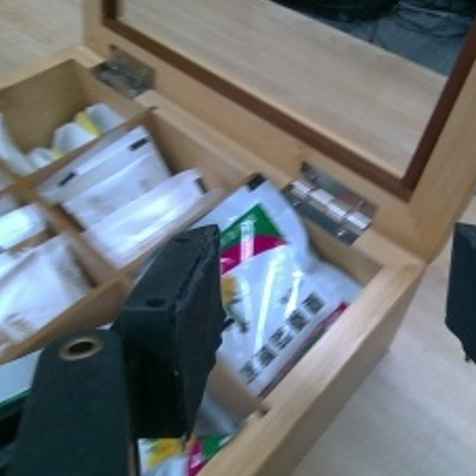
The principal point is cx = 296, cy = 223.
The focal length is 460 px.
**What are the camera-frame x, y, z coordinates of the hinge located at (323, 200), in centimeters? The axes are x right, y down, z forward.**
1.1, -1.0, 18.9

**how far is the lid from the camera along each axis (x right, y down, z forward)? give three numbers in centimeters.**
7.7, -7.0, 33.6

